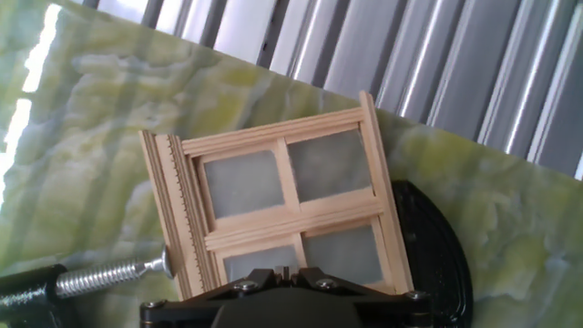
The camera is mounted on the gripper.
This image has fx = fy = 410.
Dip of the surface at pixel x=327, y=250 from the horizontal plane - 3°
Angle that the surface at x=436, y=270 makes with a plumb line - 78°
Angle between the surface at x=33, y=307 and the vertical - 76°
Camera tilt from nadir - 4°
